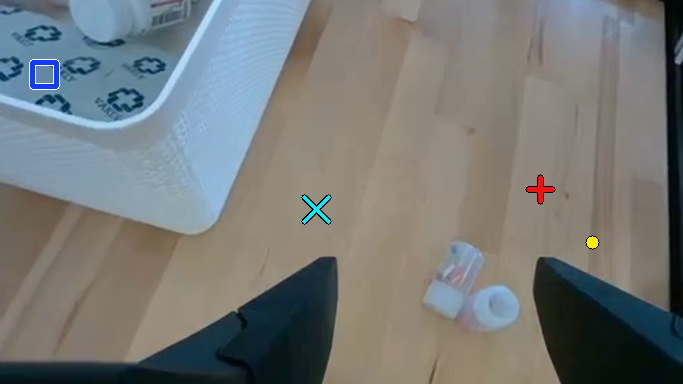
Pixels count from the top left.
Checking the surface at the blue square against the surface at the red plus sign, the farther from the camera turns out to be the surface at the red plus sign.
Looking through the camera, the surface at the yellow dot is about 17.3 inches away.
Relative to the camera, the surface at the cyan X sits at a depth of 16.4 inches.
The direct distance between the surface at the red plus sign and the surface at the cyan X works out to 9.4 inches.
